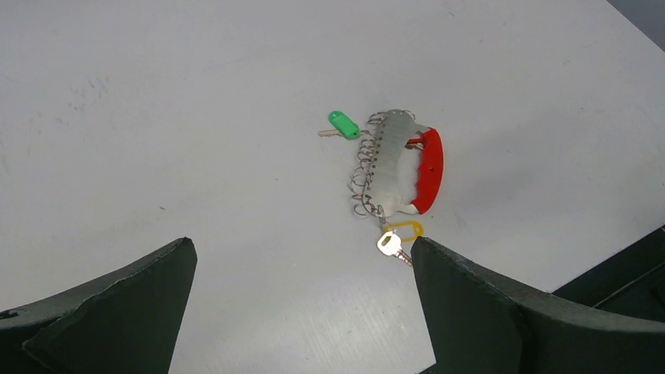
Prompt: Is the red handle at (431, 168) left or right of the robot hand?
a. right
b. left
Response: a

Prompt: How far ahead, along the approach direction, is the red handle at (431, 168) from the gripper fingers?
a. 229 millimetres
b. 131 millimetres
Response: a

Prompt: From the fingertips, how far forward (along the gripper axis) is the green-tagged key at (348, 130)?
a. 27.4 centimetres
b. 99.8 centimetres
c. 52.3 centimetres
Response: a

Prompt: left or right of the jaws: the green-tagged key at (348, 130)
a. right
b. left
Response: a

